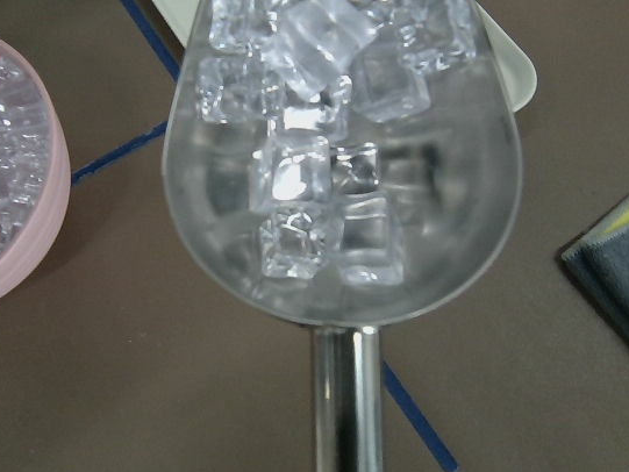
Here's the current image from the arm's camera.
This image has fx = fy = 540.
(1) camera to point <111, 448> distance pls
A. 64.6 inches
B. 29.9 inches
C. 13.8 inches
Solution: C
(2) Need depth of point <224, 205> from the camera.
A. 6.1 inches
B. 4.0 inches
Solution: A
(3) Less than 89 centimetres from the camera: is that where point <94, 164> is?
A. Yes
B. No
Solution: A
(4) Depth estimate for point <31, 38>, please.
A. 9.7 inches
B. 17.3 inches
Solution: B
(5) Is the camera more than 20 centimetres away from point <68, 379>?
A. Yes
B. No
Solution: A
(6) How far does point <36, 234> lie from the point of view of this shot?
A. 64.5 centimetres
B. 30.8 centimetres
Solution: B
